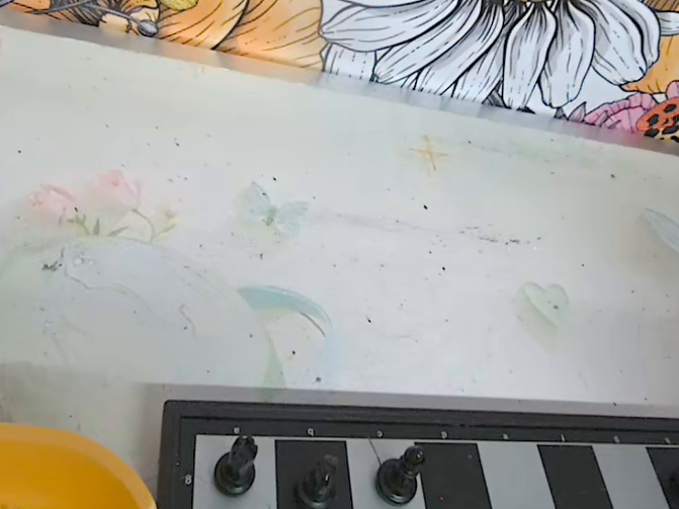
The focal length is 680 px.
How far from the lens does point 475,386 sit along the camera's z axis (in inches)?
16.28

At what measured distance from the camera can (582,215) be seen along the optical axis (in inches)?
21.15

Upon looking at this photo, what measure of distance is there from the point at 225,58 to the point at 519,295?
28.7 cm

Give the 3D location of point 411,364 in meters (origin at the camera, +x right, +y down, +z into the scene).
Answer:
(0.043, 0.058, 0.409)

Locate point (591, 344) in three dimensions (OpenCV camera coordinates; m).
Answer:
(0.169, 0.054, 0.460)

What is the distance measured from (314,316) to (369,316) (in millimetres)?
35

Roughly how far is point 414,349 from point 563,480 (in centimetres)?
10.4

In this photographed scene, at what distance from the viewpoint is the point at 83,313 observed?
0.367 meters

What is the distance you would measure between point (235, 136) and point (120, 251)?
120 millimetres

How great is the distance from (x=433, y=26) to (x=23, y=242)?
344 mm

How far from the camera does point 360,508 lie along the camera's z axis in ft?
1.079

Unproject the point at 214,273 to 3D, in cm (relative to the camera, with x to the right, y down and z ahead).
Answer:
(-7.3, 0.8, 40.5)

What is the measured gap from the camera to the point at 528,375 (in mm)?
429

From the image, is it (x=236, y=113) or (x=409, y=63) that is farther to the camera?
(x=409, y=63)

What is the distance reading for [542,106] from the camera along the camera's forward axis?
62.4cm

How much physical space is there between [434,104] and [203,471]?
37.0cm

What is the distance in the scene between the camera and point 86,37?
1.631 feet

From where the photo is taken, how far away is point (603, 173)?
57.7 centimetres

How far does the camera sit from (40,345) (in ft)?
1.152
